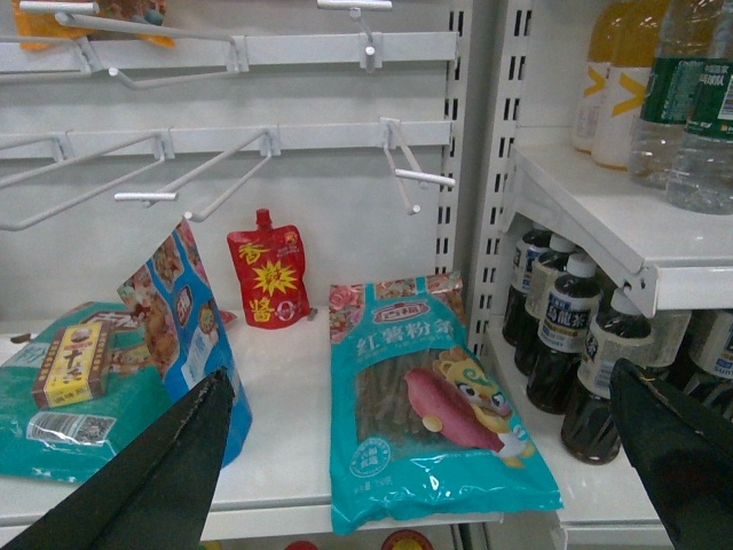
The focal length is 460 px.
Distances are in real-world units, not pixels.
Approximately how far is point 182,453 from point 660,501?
8.8 centimetres

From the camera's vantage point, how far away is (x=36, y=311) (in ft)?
2.31

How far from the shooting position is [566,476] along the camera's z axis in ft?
1.67

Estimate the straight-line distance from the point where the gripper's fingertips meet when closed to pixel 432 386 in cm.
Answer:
40.0

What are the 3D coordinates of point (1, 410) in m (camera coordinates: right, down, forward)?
(-0.361, 0.121, 0.443)

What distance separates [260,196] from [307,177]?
7.1 centimetres

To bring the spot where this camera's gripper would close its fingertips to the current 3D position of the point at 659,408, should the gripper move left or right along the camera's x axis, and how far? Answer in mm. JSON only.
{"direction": "right", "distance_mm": 44}

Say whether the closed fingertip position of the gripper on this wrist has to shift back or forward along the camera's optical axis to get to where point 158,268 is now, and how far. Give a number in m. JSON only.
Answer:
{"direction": "forward", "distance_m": 0.279}

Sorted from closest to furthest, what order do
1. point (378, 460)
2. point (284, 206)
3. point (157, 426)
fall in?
1. point (157, 426)
2. point (378, 460)
3. point (284, 206)

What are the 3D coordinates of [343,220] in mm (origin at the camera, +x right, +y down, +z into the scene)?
(-47, -94, 663)

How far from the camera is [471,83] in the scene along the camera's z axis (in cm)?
60.2

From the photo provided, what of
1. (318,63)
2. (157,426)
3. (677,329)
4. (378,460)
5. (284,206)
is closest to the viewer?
(157,426)

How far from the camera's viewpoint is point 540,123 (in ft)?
1.99

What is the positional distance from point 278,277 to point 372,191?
178mm

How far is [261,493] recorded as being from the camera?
43.2cm

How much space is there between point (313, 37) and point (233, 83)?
116 mm

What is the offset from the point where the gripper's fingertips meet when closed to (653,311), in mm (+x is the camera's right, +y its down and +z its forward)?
(179, -5, 209)

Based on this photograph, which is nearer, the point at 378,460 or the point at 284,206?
the point at 378,460

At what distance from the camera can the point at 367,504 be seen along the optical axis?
1.303 ft

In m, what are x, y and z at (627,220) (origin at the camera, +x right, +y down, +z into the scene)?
(0.206, -0.054, 0.376)

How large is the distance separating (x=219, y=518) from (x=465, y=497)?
225 mm

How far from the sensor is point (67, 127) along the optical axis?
22.25 inches

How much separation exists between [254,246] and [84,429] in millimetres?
287

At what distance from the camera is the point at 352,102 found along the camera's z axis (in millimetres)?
579

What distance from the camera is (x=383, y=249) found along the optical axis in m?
0.69

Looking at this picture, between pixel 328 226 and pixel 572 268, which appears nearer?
pixel 572 268

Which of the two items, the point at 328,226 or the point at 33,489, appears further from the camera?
the point at 328,226
